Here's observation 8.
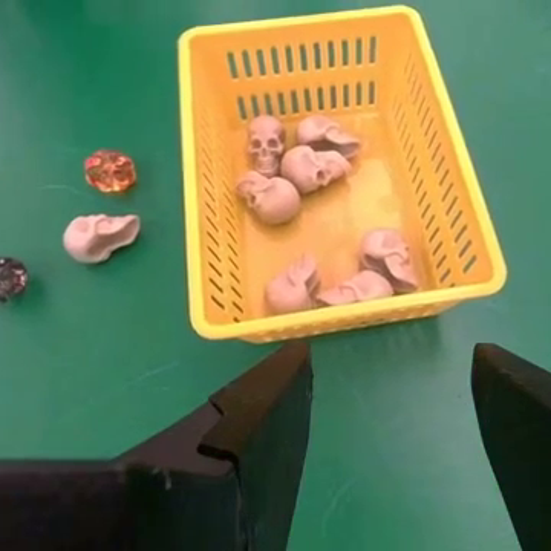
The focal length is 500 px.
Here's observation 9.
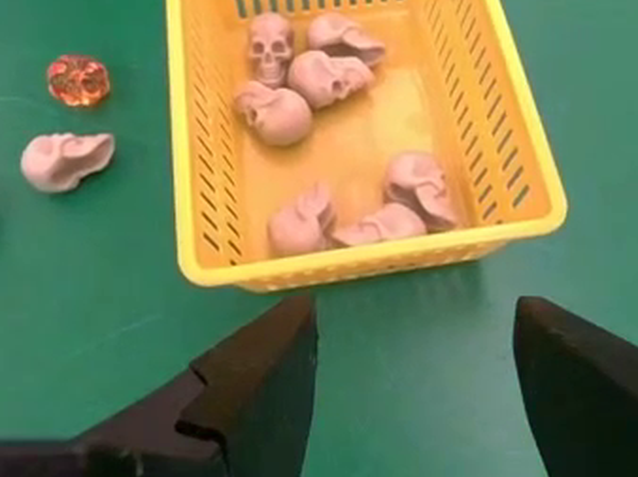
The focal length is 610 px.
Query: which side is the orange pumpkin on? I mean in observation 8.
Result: left
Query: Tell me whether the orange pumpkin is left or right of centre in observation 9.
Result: left
